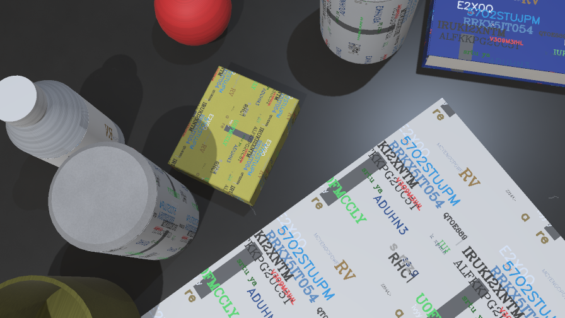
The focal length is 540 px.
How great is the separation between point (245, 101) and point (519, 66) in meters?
0.21

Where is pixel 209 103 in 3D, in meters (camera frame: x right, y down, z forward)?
(-0.058, -0.044, 0.425)

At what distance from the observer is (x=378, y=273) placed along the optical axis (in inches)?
16.27

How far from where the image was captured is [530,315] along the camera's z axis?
0.40 m

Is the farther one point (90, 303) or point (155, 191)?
point (90, 303)

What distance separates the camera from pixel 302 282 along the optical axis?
0.42m

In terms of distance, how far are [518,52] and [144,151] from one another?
1.014ft

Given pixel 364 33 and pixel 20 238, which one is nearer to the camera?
pixel 364 33

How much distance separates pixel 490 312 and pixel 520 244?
0.186 ft

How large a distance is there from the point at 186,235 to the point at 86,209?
104mm

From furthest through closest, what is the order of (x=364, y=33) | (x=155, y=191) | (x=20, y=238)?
1. (x=20, y=238)
2. (x=364, y=33)
3. (x=155, y=191)

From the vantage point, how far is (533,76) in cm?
43.2

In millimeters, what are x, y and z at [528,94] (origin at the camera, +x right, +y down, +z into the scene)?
(200, -52, 437)

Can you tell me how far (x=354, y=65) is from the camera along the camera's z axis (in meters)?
0.45

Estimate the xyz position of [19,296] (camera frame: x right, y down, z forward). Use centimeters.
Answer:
(-18.4, 9.7, 37.8)

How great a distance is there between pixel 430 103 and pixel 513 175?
0.09 meters

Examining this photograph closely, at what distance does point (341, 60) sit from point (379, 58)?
0.03m

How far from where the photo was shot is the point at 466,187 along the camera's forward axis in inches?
16.67

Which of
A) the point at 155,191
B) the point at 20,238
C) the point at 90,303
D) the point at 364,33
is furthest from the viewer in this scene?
the point at 20,238

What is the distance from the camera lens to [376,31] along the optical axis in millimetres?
390

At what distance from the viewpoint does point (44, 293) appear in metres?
0.41

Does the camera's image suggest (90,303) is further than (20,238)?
No

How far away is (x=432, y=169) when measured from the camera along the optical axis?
0.43 metres
